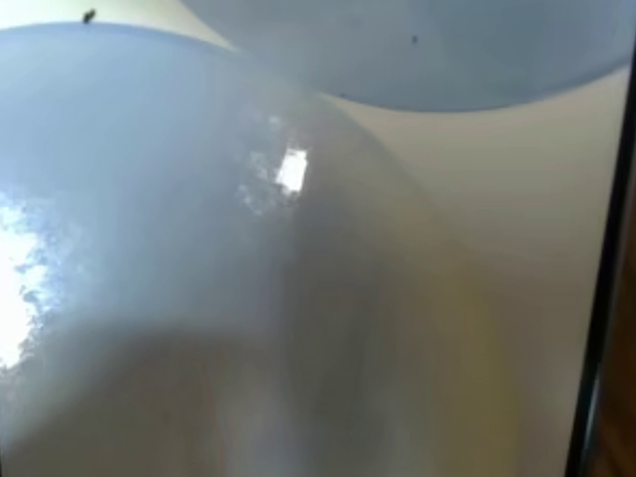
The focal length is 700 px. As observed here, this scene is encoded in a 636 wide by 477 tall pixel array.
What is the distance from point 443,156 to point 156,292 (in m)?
0.039

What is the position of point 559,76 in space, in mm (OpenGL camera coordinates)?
(28, 19, -81)

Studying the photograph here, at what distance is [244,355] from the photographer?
89 millimetres

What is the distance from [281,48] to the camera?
0.081 metres

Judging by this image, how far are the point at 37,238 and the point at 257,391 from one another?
0.111 feet

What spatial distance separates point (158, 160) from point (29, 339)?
0.099ft

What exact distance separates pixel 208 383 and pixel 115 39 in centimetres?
4.3

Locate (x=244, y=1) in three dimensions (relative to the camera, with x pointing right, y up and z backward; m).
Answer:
(-0.008, 0.026, -0.081)

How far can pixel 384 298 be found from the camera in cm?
8.6

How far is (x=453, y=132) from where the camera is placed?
82 millimetres

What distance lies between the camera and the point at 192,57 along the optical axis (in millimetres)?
82

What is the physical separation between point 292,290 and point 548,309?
0.032 m

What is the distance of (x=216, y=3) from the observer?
8.1 centimetres

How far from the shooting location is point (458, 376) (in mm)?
88

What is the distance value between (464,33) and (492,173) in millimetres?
16

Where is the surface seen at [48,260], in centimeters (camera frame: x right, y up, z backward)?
(-3.4, -0.3, -8.9)

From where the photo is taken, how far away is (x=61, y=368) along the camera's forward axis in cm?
9.2

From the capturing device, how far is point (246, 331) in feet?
0.290
